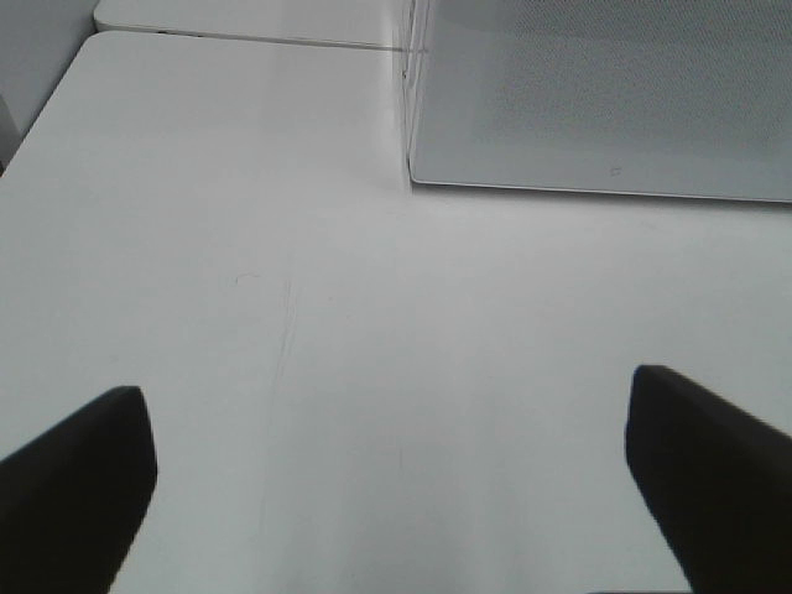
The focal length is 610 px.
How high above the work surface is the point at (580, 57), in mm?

142

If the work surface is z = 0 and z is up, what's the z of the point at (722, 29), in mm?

169

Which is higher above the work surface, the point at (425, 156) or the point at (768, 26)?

point at (768, 26)

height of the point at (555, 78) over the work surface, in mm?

125

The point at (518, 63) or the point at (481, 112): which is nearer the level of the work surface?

point at (481, 112)

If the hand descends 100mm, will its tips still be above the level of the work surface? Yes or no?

Yes.

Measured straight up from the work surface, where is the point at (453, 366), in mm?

0

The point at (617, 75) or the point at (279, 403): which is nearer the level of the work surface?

point at (279, 403)

